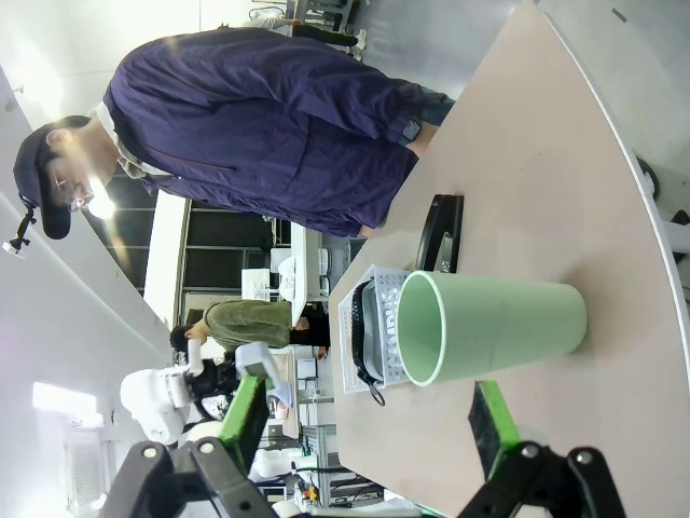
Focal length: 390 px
Is point <52, 368> further back in the scene than point <418, 498>? Answer yes or no.
Yes.
What distance separates point <613, 376> from the camera?
0.263m.
Give the depth of point <357, 445> relative to the camera.
1.004m.
